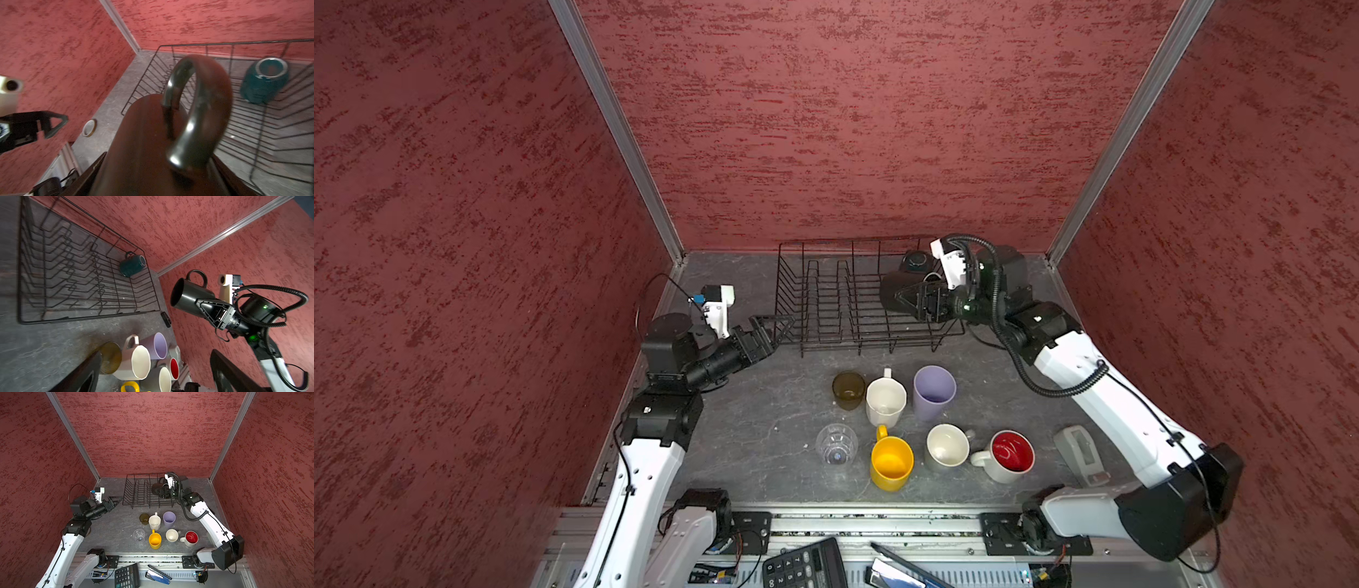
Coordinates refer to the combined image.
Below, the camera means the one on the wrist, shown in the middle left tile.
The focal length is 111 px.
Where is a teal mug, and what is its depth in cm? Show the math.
Location: (132, 265)
Edge pixels: (125, 276), (138, 254)
Size in the image = sqrt((138 - 125)^2 + (276 - 254)^2) = 26 px
True size: about 12.2 cm
Distance from the camera = focal length * true size / size in the image = 111 * 12.2 / 26 = 52.1 cm
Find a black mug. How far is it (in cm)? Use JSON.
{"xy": [188, 296], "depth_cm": 27.3}
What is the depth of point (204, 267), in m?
0.848
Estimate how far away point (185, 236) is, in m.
0.719
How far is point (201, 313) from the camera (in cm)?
29.5
